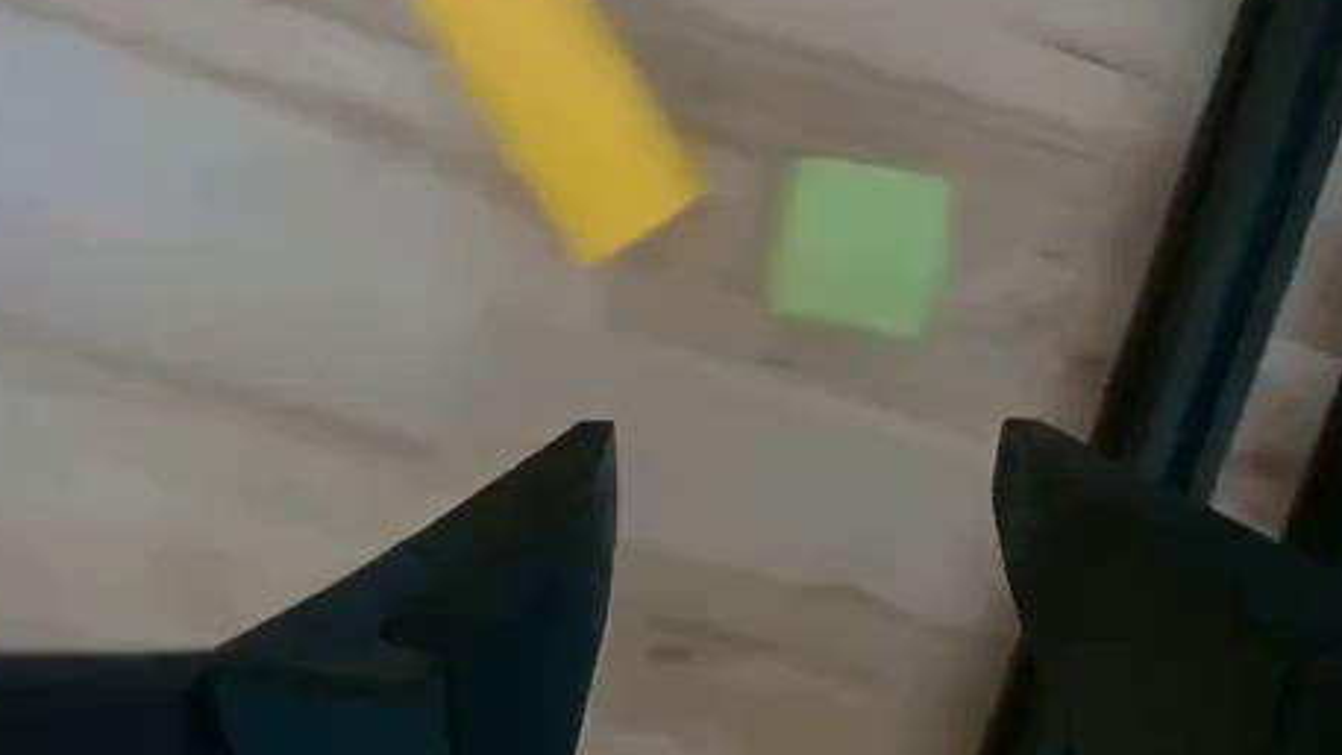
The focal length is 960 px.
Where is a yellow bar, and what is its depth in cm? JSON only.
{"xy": [553, 127], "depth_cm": 17.2}
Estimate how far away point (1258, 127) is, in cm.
19.7
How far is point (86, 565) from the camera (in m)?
0.197
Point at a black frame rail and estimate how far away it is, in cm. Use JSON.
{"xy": [1237, 210], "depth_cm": 19.8}
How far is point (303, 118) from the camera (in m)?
0.192
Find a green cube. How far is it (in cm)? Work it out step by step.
Location: (861, 248)
Opposite edges: (778, 231), (946, 261)
Apparent size = sqrt((946 - 778)**2 + (261 - 231)**2) = 171 px
True size ~ 3.2 cm
Distance from the camera = focal length * true size / apparent size = 960 * 3.2 / 171 = 18.0 cm
